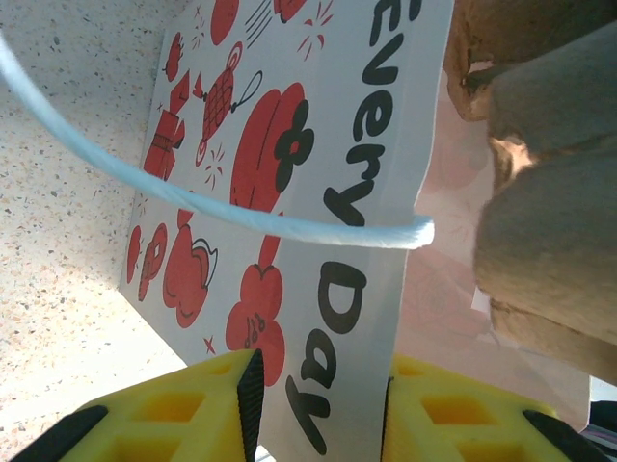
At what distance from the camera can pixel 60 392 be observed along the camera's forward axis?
260 mm

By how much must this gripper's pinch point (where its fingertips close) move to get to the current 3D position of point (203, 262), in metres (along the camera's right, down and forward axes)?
(-0.046, -0.021, 0.067)

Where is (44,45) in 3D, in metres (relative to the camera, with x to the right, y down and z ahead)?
(-0.178, -0.125, 0.251)

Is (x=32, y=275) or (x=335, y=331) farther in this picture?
(x=32, y=275)

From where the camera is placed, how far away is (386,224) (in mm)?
79

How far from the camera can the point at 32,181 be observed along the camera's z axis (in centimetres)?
24.9

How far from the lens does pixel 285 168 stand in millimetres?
116

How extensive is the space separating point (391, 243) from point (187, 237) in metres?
0.132

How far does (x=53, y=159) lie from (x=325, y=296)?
0.826 feet

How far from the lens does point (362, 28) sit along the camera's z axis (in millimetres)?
95

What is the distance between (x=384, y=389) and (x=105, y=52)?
305mm

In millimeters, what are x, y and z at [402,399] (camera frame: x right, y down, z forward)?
(17, 30, 66)

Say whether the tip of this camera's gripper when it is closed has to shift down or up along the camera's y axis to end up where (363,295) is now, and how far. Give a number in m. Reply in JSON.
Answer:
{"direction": "up", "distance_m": 0.020}

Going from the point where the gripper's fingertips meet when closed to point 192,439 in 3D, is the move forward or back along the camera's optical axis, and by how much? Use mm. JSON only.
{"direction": "back", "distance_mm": 37}

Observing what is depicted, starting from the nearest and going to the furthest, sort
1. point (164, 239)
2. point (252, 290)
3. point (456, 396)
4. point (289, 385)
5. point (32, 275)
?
point (456, 396)
point (289, 385)
point (252, 290)
point (164, 239)
point (32, 275)

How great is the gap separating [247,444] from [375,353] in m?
0.032

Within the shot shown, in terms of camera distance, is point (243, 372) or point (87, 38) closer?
point (243, 372)

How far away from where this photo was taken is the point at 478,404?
0.213 feet

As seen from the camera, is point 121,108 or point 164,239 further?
point 121,108

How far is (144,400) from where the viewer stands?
0.066 m

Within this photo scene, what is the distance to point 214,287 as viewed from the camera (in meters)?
0.149

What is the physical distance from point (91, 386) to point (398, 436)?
28.4cm

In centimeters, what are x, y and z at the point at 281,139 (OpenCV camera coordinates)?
(-0.9, -2.9, 12.1)

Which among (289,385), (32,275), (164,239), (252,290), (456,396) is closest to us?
(456,396)

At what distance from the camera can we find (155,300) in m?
0.211

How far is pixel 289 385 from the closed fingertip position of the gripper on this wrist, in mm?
10
